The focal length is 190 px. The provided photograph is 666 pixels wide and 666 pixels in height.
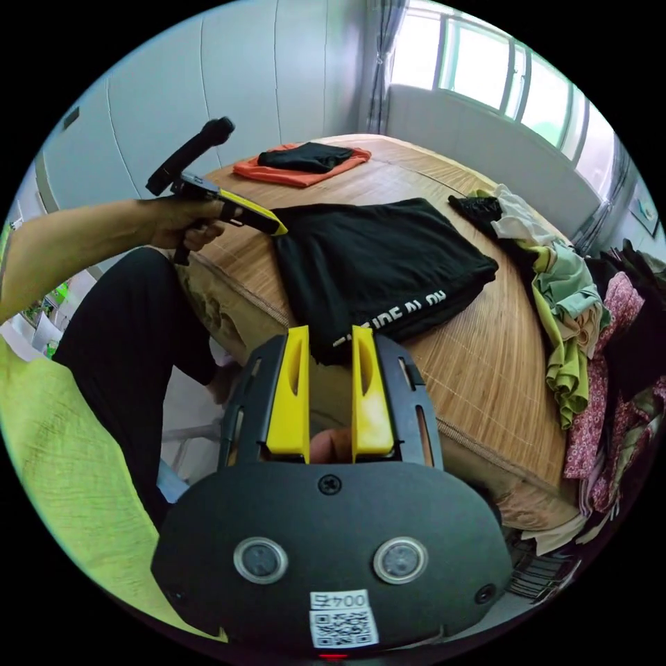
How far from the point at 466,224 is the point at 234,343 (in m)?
0.635

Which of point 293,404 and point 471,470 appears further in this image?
point 471,470

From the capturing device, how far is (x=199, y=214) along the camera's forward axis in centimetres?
18.3

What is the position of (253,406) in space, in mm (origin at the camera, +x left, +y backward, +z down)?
(32, -72, 28)

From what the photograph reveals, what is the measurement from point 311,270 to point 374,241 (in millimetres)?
118

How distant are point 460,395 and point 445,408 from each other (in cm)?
3.1

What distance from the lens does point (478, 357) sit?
0.754 feet

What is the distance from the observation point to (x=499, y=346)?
240 millimetres

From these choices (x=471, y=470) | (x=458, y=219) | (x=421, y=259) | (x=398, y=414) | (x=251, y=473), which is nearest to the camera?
(x=251, y=473)

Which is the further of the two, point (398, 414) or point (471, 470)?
point (471, 470)

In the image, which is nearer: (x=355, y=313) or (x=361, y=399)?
(x=361, y=399)

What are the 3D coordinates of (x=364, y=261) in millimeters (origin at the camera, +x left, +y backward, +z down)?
(-47, -262, -107)

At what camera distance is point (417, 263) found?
10.30 inches

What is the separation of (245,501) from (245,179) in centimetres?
75.2

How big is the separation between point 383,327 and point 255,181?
60.8 centimetres

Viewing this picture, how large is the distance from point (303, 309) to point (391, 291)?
0.114 meters

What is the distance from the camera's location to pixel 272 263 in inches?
11.37

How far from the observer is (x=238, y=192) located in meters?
0.423

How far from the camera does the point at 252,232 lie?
0.329 meters

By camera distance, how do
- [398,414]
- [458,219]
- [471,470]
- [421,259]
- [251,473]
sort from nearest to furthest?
[251,473]
[398,414]
[471,470]
[421,259]
[458,219]

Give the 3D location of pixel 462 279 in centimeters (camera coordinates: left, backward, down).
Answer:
(-19.1, -23.8, -8.4)

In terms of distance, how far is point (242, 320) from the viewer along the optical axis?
273 millimetres

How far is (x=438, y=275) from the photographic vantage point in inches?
9.68
